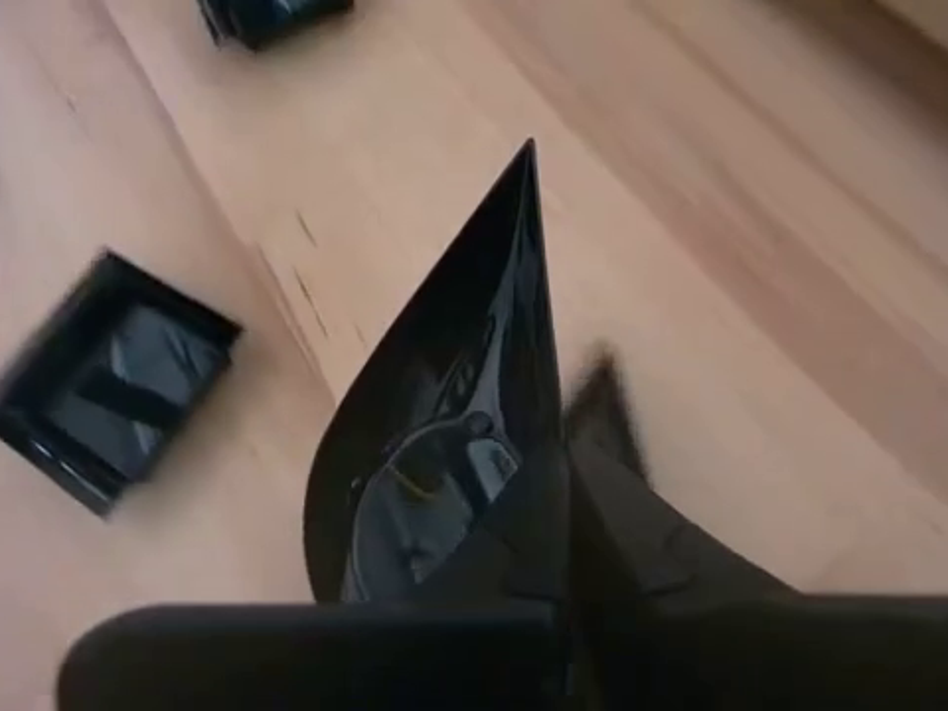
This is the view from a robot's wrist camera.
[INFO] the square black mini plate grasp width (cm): 6.2
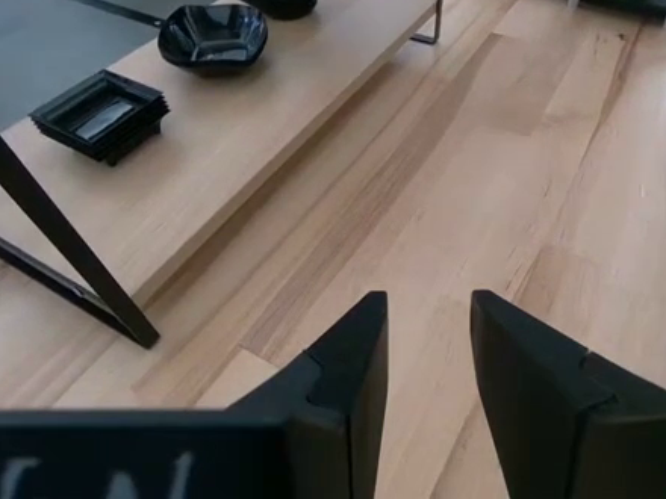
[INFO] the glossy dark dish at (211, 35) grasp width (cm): 8.7
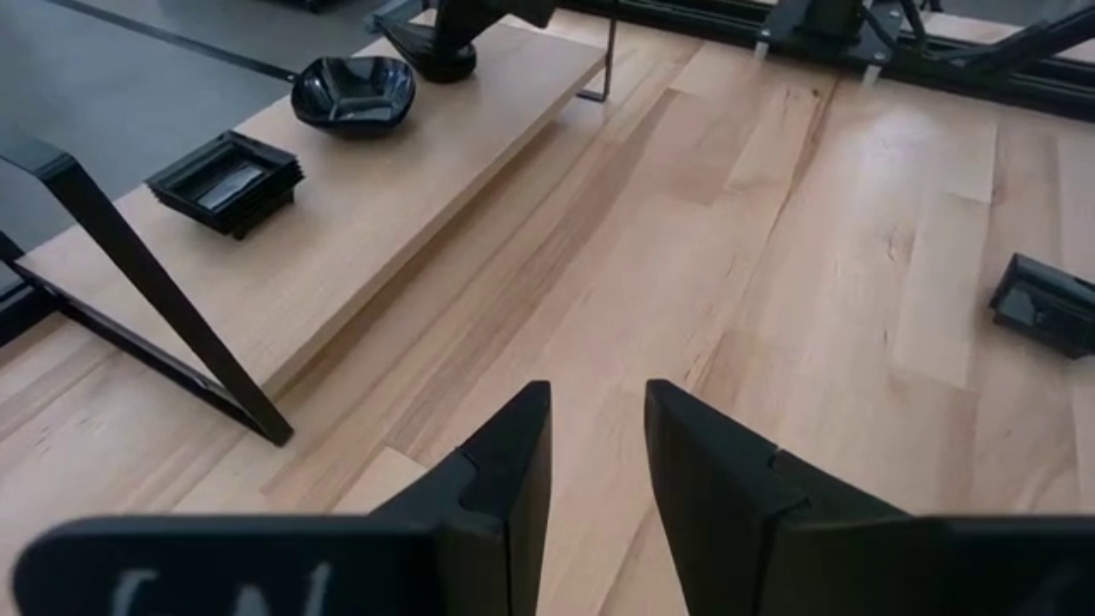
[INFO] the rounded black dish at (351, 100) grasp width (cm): 8.6
